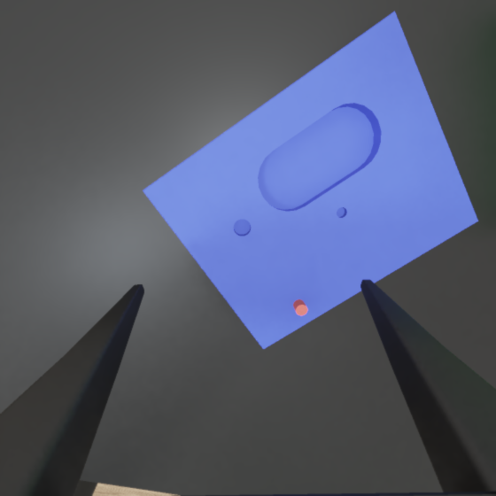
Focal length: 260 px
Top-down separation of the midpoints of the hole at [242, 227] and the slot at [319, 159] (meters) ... 0.06
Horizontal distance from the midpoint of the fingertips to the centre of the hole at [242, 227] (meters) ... 0.02
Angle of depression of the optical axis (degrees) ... 74
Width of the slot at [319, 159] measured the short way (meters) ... 0.04
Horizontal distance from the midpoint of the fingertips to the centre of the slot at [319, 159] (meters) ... 0.07
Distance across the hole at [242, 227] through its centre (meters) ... 0.01
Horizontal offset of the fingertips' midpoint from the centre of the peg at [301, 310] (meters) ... 0.05
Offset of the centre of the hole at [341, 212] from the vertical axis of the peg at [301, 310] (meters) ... 0.06
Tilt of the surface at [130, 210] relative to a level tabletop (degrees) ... 0
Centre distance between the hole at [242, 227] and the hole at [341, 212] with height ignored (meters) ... 0.06
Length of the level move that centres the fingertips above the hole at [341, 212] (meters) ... 0.06
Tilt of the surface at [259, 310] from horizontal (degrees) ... 0
